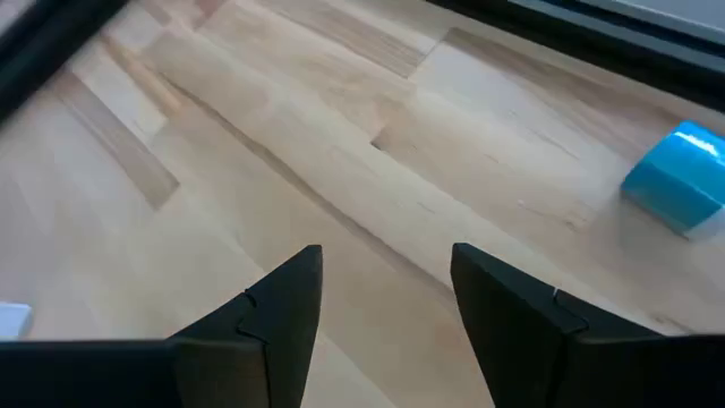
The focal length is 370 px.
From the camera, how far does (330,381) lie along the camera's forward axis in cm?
16.0

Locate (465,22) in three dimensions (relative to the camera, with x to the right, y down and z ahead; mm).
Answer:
(59, -102, 207)

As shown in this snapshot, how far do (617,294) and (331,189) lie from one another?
0.437 ft

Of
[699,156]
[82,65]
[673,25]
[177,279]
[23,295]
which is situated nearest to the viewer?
[699,156]

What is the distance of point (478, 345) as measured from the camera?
0.089 meters

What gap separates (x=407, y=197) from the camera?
0.180m

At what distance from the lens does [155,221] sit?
22.4 centimetres

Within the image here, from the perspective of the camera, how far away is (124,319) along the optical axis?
8.09 inches

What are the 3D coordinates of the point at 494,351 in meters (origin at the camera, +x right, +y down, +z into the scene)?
(0.029, 0.033, 0.081)

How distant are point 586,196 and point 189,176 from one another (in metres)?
0.215

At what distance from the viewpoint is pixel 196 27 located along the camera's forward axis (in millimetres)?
282

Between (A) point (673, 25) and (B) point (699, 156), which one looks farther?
(A) point (673, 25)

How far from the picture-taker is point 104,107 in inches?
11.11

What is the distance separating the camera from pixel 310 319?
9.0cm

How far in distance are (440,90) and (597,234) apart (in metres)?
0.102

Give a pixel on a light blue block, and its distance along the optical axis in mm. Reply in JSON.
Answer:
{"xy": [679, 178], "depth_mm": 125}

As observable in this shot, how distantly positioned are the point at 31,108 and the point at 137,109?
5.04 inches

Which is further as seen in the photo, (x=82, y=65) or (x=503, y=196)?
(x=82, y=65)
